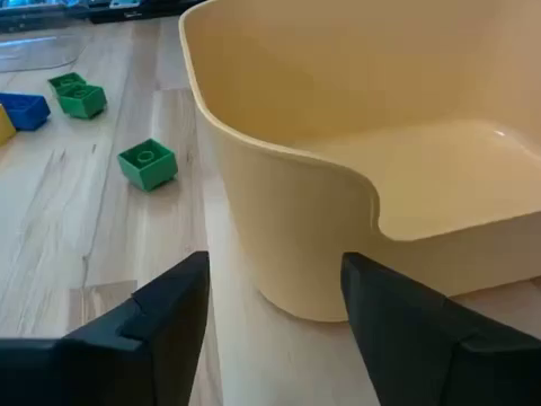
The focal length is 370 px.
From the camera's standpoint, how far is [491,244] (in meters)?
0.157

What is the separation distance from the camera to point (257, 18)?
0.787 ft

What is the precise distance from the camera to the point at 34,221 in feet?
0.728

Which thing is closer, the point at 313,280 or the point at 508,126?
the point at 313,280

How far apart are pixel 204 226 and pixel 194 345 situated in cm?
14.3

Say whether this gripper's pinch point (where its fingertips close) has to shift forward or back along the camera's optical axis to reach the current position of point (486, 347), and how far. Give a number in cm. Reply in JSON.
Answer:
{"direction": "back", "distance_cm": 5.3}

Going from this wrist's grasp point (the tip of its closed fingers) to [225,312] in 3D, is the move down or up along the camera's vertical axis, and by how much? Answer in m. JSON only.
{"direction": "down", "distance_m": 0.035}

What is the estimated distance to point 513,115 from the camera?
292 mm

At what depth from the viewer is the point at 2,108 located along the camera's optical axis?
30.9cm

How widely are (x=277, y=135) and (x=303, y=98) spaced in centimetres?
3.4

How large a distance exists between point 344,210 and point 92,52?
447mm

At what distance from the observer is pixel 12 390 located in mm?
35

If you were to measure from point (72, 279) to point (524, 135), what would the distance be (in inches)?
12.86

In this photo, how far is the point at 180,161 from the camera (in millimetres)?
269

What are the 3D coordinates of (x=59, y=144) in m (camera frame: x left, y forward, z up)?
(0.175, 0.289, 0.048)

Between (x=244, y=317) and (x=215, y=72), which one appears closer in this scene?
(x=244, y=317)

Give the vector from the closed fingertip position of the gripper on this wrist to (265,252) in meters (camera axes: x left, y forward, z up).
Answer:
(0.004, 0.041, 0.000)

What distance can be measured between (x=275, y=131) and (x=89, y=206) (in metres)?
0.145

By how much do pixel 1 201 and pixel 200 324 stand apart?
22.4 centimetres

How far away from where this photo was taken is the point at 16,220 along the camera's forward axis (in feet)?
0.731

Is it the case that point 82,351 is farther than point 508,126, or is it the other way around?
point 508,126

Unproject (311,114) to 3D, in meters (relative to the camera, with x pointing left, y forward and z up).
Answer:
(-0.032, 0.288, 0.069)

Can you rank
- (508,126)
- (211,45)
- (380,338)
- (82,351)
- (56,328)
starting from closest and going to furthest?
(82,351), (380,338), (56,328), (211,45), (508,126)

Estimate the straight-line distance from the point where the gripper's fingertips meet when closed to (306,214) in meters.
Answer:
0.023

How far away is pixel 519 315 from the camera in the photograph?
0.604 feet

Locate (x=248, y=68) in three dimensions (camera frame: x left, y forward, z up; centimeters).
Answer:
(1.6, 25.3, 9.3)

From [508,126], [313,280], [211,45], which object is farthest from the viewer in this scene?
[508,126]
